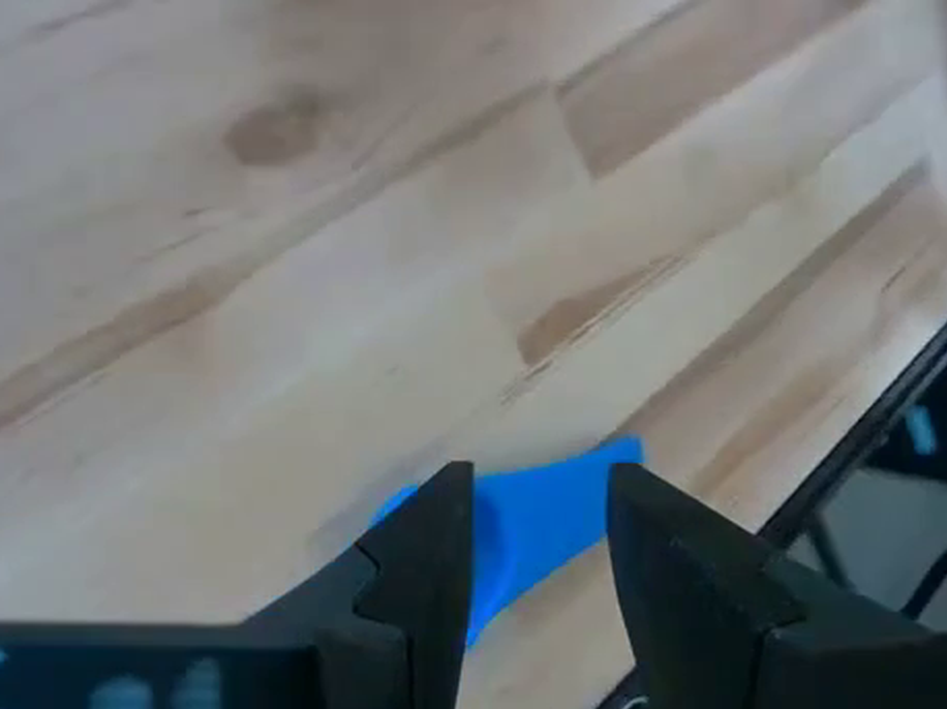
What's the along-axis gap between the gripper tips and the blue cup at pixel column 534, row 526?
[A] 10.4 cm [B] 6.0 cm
[A] 10.4 cm
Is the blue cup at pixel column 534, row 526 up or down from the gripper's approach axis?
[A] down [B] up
[A] down
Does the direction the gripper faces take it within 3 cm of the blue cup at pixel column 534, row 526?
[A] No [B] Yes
[A] No
